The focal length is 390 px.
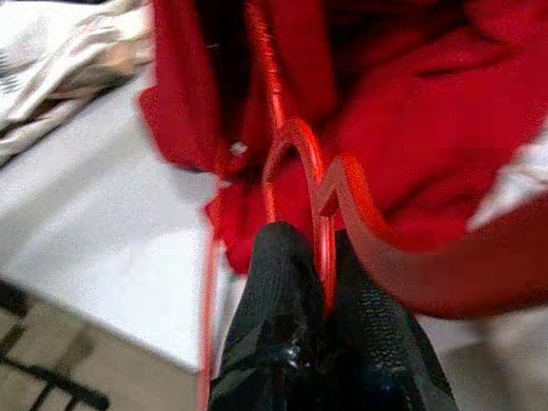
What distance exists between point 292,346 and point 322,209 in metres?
0.029

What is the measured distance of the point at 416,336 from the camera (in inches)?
2.48

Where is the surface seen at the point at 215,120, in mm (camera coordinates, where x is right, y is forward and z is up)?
(-34, 224, 49)

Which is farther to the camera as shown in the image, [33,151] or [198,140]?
[33,151]

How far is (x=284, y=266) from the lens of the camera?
7.1 centimetres

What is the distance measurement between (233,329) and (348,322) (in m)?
0.020

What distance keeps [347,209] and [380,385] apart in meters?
0.027

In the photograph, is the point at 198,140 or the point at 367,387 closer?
the point at 367,387

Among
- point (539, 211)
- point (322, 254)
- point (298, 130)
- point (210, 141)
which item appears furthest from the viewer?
point (210, 141)

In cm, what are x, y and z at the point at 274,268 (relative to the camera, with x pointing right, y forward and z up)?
(0.0, 7.1, -1.2)

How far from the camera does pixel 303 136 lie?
0.308 feet

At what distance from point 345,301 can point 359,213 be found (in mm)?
17

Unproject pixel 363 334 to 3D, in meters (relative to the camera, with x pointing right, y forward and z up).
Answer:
(0.014, 0.061, -0.020)

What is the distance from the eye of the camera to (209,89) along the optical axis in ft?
0.686

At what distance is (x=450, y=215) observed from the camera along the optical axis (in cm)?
15.5

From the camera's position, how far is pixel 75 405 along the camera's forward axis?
860 millimetres

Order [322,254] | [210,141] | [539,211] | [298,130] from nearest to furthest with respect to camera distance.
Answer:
[539,211] → [322,254] → [298,130] → [210,141]

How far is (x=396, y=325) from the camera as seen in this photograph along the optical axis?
0.063 meters

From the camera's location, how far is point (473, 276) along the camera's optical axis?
0.179 feet

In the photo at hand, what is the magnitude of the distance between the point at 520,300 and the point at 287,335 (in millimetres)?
32

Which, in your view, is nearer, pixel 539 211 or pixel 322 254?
pixel 539 211

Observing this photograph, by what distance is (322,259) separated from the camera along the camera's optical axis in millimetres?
76

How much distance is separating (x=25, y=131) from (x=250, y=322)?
0.522m
